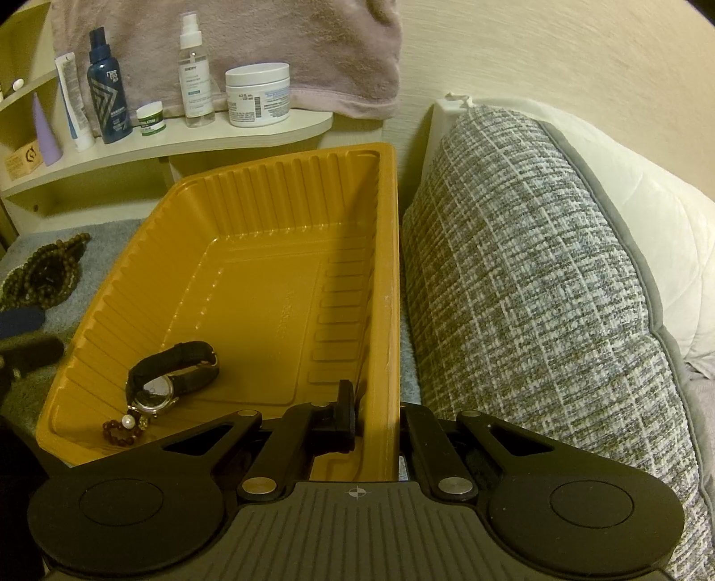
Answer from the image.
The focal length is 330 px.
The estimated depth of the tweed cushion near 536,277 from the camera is one hundred fifty-five millimetres.
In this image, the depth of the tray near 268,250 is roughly two hundred seventy-five millimetres.
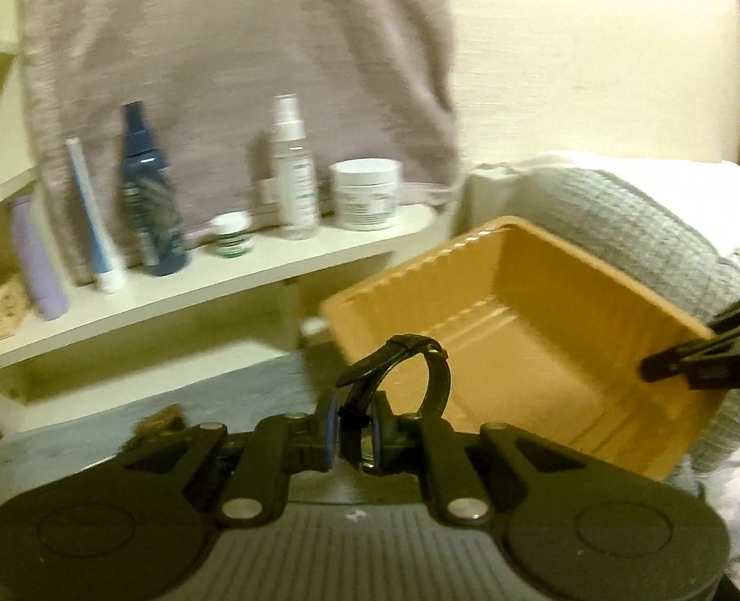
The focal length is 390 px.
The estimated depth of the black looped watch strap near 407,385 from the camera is three hundred millimetres.
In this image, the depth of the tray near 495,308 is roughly three hundred sixty millimetres.
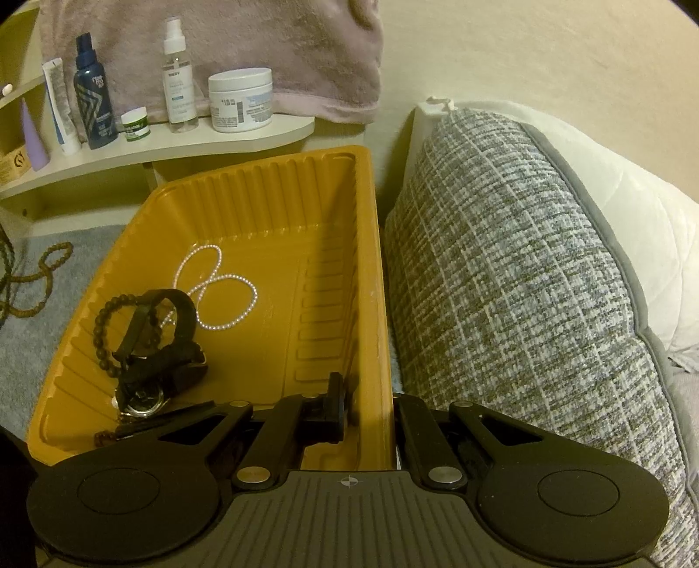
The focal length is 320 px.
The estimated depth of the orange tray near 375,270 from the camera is one hundred forty millimetres.
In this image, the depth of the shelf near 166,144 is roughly two hundred fifty-four millimetres.
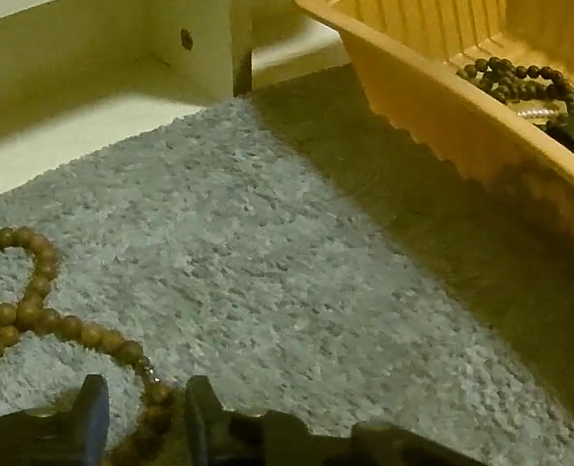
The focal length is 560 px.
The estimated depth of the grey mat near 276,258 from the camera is two hundred four millimetres.
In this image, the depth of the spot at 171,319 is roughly one hundred eighty millimetres.
